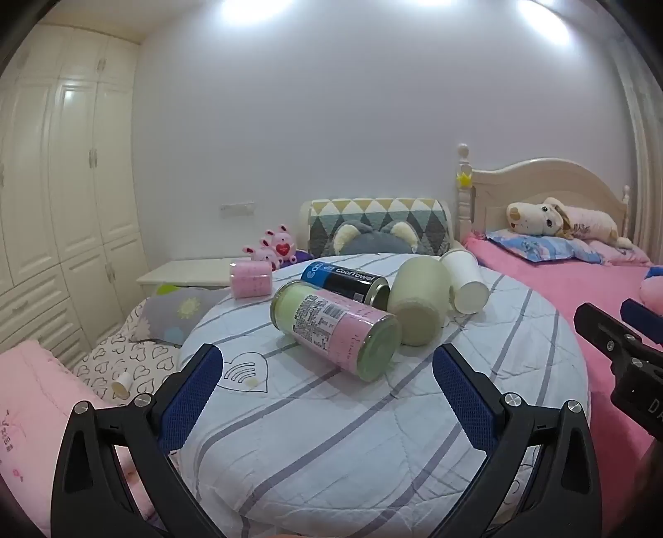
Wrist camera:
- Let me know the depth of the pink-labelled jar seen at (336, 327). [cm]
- 21.5 cm
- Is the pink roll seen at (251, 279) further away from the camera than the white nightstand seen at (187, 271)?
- nope
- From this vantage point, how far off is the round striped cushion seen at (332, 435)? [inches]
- 6.4 in
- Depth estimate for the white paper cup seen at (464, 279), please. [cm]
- 29.8 cm
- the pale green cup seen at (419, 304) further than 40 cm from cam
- nope
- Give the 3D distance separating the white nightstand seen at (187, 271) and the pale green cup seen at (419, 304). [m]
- 1.450 m
